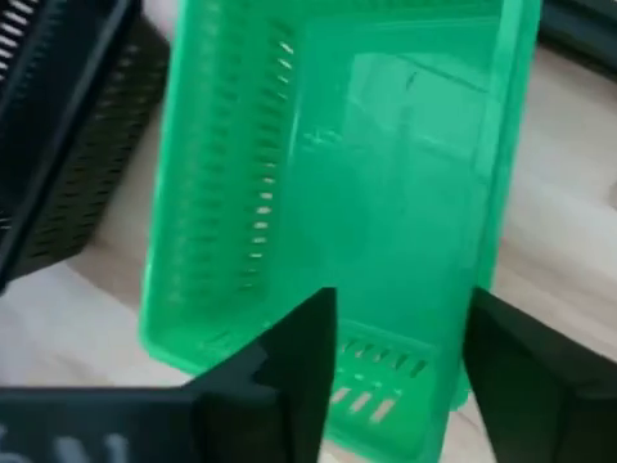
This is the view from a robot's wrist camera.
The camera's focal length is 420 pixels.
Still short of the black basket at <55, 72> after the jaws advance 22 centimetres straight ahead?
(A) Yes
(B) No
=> (B)
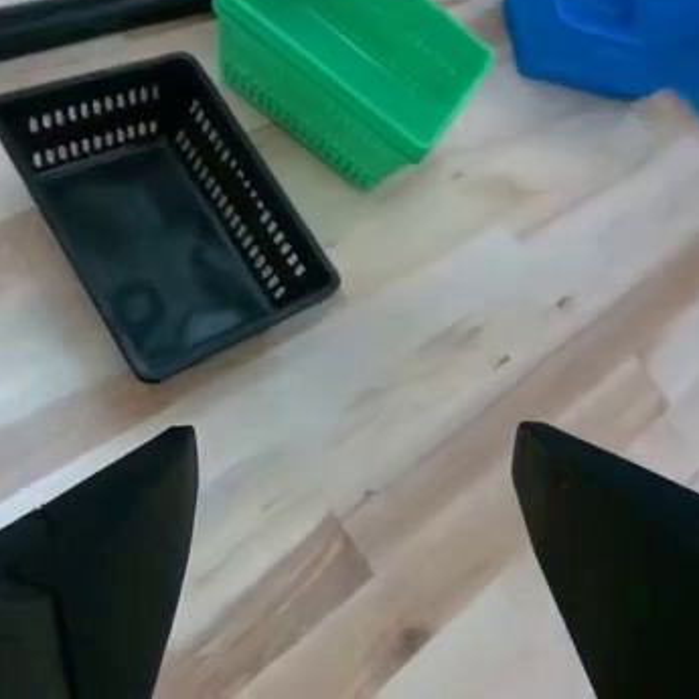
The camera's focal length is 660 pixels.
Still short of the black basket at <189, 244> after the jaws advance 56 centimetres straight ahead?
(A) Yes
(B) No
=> (B)
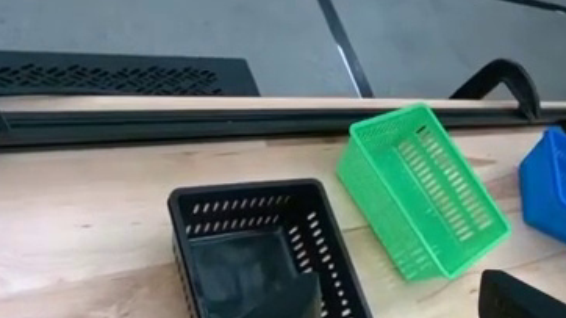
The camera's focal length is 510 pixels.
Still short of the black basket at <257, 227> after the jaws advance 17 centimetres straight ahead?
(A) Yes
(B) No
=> (A)
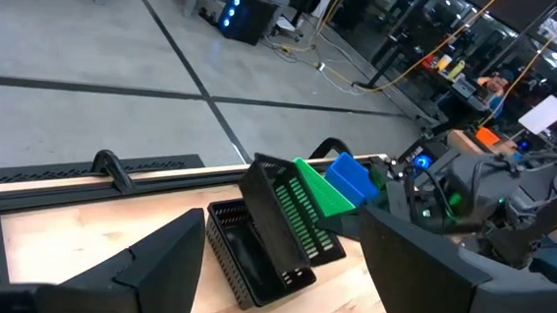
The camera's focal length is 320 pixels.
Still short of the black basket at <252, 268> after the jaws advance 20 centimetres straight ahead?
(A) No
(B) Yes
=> (B)
